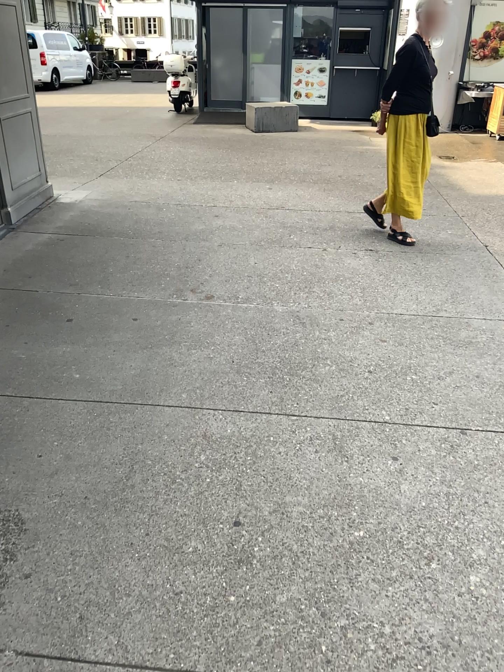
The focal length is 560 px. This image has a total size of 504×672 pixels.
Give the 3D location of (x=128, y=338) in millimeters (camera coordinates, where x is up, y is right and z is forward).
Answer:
(-53, -653, 2988)

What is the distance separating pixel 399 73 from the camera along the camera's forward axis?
3961mm

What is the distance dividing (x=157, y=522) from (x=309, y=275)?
236 cm

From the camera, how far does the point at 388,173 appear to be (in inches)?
168

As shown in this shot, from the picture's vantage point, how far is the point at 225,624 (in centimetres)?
151

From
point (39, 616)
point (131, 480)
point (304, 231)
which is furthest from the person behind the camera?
point (304, 231)

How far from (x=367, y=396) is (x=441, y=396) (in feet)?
1.09

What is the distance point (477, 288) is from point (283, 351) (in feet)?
5.25

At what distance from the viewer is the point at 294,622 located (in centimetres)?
152

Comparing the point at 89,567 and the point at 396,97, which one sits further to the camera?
the point at 396,97

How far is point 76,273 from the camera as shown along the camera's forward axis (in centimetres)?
382

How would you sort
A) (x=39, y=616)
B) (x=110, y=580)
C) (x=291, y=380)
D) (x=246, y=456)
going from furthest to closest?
1. (x=291, y=380)
2. (x=246, y=456)
3. (x=110, y=580)
4. (x=39, y=616)

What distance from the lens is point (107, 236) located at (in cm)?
452

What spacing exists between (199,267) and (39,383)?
163 cm

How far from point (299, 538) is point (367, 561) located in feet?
0.72

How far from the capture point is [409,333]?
10.1ft

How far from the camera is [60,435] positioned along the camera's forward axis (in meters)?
2.23

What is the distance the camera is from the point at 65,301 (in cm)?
341

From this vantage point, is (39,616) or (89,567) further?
(89,567)

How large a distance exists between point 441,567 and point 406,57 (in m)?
3.48

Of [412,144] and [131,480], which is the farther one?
[412,144]

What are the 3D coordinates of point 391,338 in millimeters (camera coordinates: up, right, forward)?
(-54, 758, 3029)

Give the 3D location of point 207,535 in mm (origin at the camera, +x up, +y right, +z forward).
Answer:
(-659, -139, 1784)
